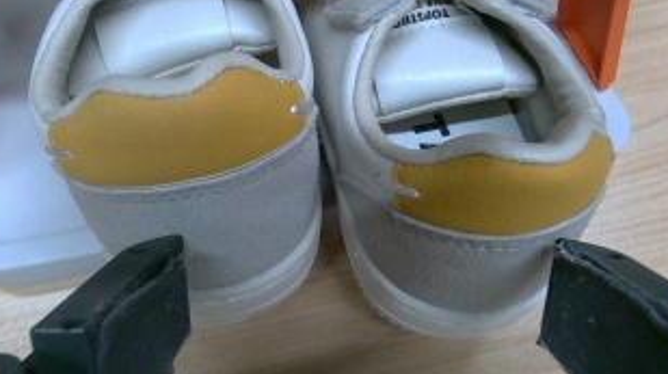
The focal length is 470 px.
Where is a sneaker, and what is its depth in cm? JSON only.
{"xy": [171, 78], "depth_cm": 7.0}
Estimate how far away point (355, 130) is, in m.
0.088
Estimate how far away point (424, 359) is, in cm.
14.4
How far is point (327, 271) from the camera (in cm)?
15.4
